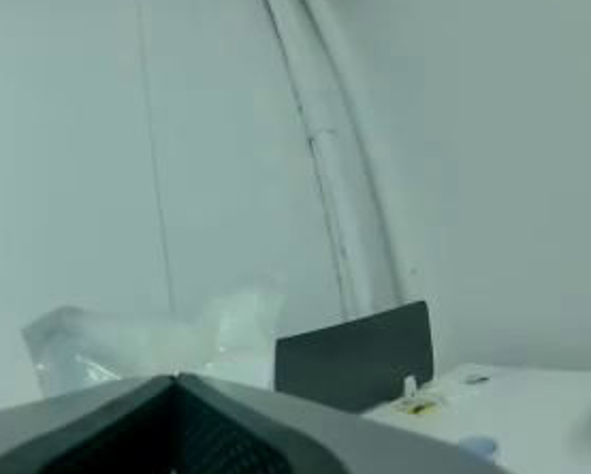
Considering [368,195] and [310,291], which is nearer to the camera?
[310,291]

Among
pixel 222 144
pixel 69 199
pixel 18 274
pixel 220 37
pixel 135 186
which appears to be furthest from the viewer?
pixel 220 37

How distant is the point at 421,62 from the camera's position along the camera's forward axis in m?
0.998

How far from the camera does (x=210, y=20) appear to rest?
0.977m

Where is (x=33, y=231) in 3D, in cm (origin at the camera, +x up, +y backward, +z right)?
(0.7, -59.5, -61.2)

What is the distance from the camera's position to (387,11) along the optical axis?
104.7 centimetres

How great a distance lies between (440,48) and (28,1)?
4.383 ft

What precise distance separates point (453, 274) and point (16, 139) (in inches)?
51.78

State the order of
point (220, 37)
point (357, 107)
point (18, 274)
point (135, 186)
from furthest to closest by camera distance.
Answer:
point (357, 107), point (220, 37), point (135, 186), point (18, 274)

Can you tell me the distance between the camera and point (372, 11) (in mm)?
1095

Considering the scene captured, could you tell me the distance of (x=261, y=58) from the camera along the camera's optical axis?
1046 mm

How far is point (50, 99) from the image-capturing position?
660mm

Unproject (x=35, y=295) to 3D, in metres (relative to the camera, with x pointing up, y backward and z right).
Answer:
(-0.149, -0.578, -0.586)

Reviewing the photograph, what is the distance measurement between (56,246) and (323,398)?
754 mm

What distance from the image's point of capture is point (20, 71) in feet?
2.039

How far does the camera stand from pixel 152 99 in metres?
0.815

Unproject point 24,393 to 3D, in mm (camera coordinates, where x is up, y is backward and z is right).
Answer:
(-382, -524, -586)

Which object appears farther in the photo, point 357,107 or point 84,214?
point 357,107

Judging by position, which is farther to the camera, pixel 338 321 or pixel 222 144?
pixel 338 321

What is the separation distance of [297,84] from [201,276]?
0.720 m

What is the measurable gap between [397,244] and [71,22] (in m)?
1.257

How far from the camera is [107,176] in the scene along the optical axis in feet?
2.343

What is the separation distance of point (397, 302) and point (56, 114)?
116.7cm
